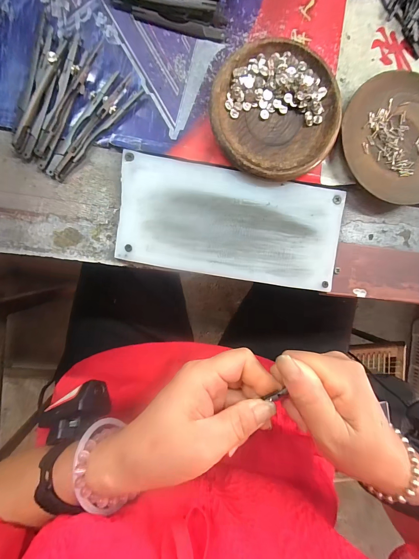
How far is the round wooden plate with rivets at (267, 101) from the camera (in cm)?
23.2
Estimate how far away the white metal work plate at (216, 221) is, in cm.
23.8
